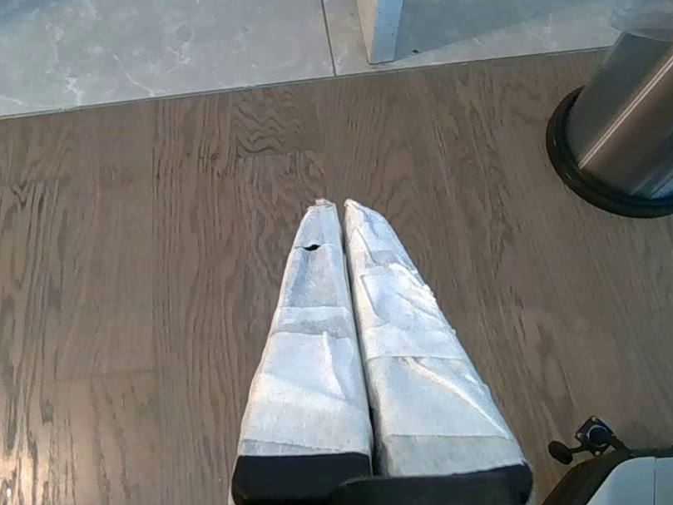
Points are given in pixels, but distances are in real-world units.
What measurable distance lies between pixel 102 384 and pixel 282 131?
0.45 m

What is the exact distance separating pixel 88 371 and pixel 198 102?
17.59 inches

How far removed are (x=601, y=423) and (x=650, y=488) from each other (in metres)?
0.22

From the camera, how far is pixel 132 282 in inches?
28.62

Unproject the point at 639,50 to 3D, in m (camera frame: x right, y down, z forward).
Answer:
(0.338, -0.228, 0.634)

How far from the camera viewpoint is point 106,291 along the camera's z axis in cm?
72.0

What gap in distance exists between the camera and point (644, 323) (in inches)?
28.82

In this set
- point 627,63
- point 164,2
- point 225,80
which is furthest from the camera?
point 164,2

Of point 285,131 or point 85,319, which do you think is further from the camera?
point 285,131

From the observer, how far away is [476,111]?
2.830 ft

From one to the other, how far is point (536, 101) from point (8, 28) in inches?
36.02

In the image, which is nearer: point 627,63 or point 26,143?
point 627,63

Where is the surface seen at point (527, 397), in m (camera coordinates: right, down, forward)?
(0.232, 0.178, 0.687)

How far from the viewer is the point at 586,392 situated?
2.271ft

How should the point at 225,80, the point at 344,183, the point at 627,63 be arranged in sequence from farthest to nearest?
the point at 225,80
the point at 344,183
the point at 627,63

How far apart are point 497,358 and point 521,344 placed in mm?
38

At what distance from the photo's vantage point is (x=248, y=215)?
776 millimetres

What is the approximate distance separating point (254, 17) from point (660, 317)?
0.78 meters

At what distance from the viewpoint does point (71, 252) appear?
29.21 inches

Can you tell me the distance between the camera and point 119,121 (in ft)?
2.75

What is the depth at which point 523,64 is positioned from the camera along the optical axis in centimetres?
90.4

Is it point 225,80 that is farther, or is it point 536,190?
point 225,80

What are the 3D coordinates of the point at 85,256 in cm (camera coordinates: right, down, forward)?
(-35.9, 0.6, 74.0)
